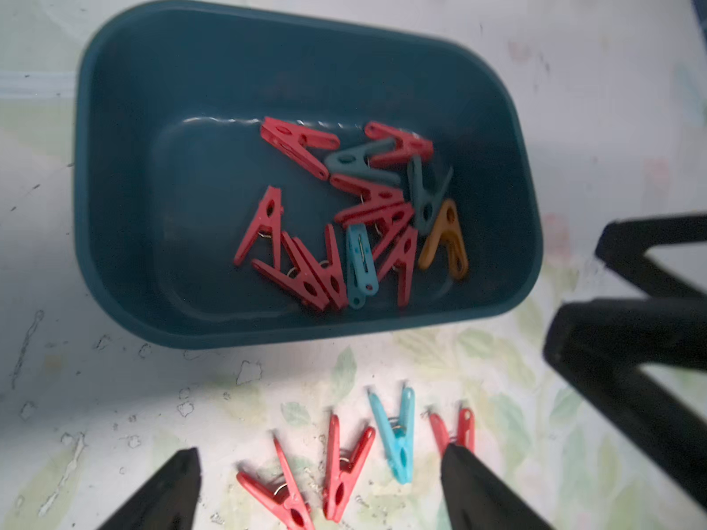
The range from the camera to the table seen at (43, 366) is 14.5 centimeters.
The camera is separated from the box seen at (121, 192) by 14.9 centimeters.
In this photo, of the point at (95, 77) and the point at (142, 101), the more distant one is the point at (142, 101).
